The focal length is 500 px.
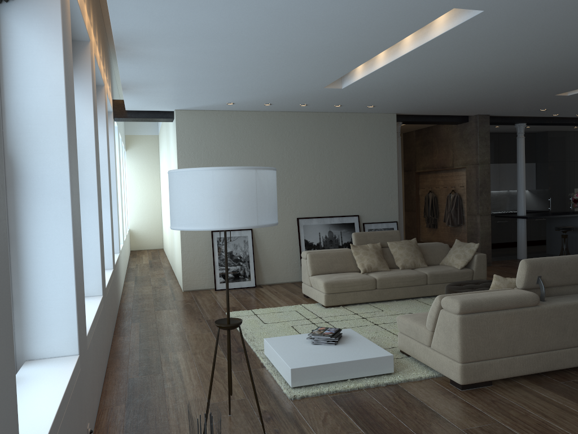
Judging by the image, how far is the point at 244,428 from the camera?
3.35 metres

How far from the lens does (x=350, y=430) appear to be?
3277 millimetres

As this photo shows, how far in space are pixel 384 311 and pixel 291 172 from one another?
10.9 feet

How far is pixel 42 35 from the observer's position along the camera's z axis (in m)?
2.75

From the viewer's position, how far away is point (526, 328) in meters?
3.99

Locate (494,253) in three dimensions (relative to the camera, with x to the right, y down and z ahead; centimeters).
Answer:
(488, 86, 1188)

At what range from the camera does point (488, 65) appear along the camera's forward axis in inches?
232

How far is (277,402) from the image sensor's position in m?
3.76

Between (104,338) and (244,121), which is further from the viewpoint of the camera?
(244,121)

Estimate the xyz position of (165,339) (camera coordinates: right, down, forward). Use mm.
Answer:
(-1364, 1352, 5511)

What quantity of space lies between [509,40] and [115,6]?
367 centimetres

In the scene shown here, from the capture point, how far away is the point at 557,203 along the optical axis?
13.2m

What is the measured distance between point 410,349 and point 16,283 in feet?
10.7

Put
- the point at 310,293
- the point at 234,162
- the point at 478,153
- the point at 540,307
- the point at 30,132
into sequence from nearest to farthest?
the point at 30,132 < the point at 540,307 < the point at 310,293 < the point at 234,162 < the point at 478,153

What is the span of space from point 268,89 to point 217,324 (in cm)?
434

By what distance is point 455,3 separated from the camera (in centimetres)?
391

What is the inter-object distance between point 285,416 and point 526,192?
12.5 meters

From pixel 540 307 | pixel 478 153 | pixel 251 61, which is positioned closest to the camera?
pixel 540 307

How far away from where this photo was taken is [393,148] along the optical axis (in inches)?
367

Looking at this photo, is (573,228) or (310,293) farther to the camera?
(573,228)

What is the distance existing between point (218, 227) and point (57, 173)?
0.94 m

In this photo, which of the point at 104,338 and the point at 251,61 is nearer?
the point at 104,338

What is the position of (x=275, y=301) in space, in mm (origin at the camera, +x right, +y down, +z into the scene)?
(-202, 1233, 7316)
